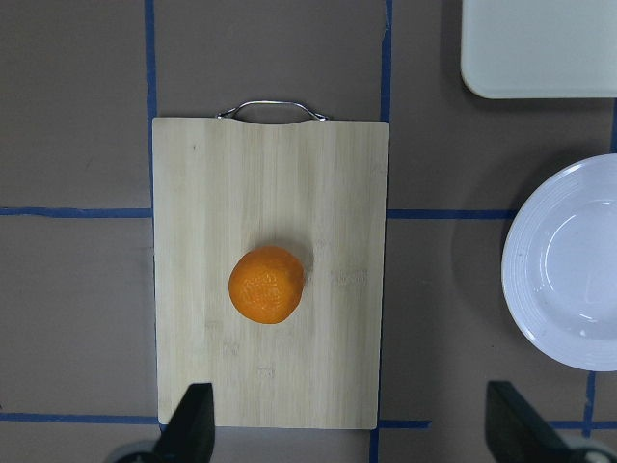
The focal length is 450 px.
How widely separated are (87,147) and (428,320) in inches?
16.03

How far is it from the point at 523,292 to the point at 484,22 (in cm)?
27.6

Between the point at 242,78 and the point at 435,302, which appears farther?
the point at 435,302

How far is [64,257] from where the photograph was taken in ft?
1.576

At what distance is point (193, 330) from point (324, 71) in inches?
11.98

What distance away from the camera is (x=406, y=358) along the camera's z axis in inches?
19.36

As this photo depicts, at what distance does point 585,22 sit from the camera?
17.44 inches

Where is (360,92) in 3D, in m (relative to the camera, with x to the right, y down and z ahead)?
(0.048, -0.141, 0.455)

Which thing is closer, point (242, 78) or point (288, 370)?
point (242, 78)

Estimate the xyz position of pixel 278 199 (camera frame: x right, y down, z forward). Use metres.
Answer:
(-0.036, -0.033, 0.464)

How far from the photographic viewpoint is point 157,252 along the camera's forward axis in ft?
1.543

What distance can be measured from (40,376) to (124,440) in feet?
0.388

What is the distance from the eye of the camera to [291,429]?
1.646 feet

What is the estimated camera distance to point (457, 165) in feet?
1.524

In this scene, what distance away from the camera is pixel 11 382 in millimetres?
500

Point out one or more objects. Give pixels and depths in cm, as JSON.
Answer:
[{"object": "orange", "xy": [265, 285], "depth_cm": 40.7}]

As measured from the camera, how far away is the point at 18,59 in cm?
45.5
